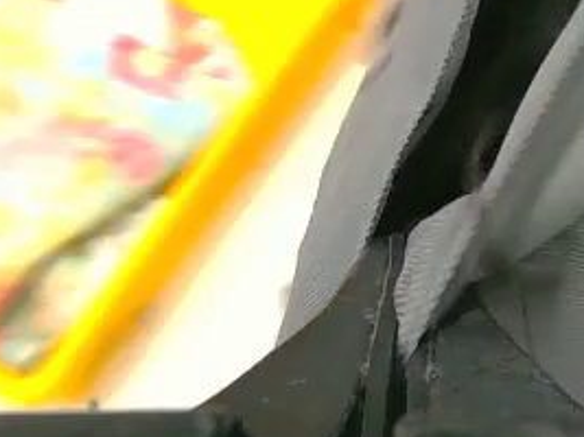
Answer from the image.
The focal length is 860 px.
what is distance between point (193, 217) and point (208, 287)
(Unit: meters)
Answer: 0.043
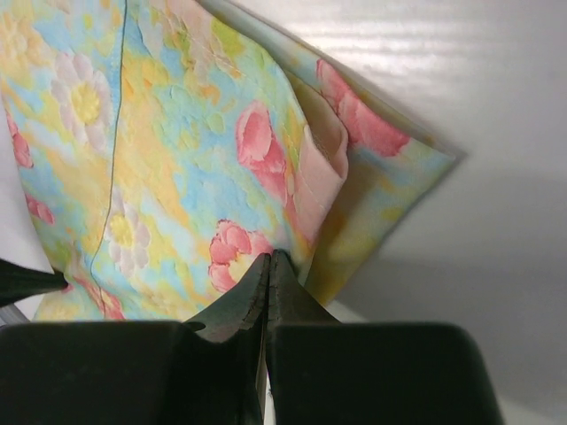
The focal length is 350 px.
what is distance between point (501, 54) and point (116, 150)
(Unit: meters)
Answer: 0.200
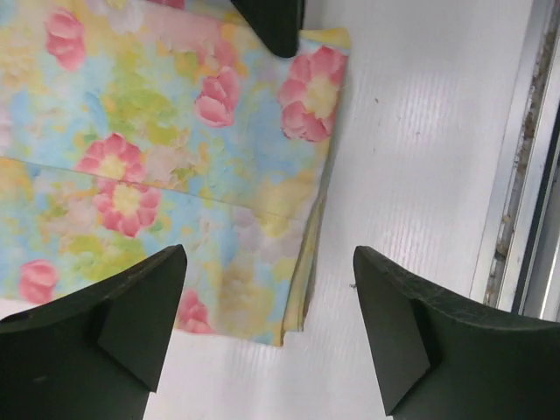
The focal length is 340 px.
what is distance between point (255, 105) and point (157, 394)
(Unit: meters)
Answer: 0.219
